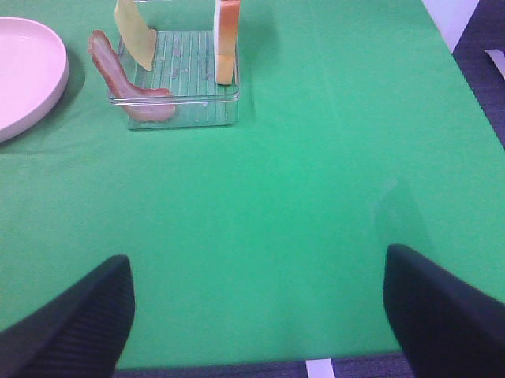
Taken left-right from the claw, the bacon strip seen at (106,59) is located 5 in left.
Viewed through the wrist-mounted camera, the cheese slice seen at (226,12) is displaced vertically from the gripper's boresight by 3 in up.
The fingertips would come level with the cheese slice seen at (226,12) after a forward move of 12 in.
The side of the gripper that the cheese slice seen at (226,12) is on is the left.
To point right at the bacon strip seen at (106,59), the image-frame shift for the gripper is up.
